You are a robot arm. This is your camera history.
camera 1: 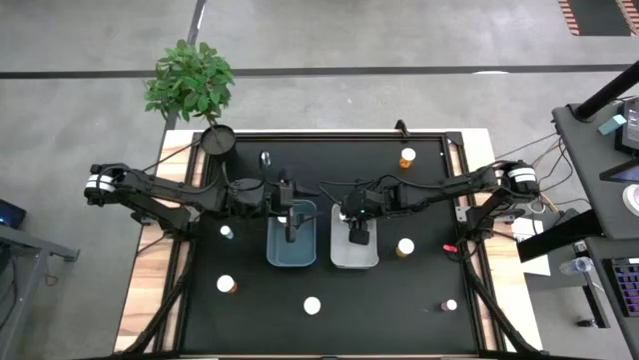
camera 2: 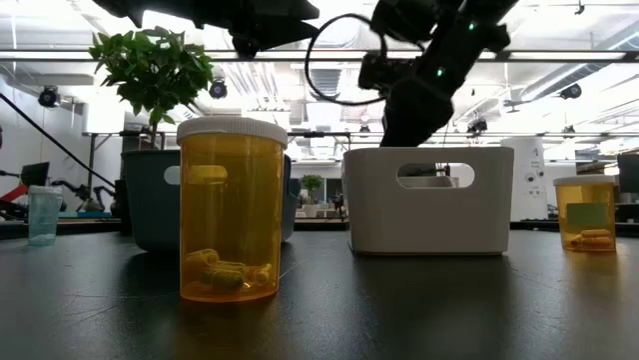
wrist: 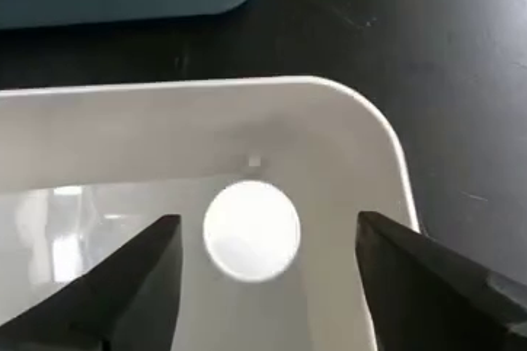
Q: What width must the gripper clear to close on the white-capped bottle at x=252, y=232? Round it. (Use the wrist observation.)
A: I'd say 3 centimetres.
